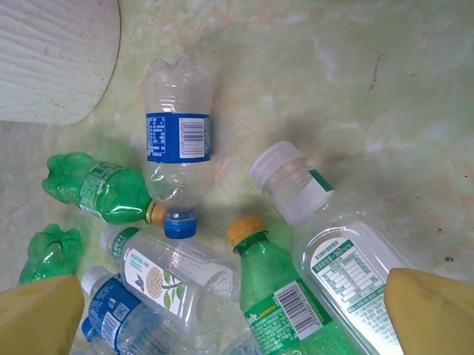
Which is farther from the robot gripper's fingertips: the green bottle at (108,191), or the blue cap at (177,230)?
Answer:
The green bottle
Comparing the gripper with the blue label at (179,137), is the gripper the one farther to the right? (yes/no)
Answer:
Yes
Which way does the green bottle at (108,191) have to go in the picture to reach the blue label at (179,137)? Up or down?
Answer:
Up
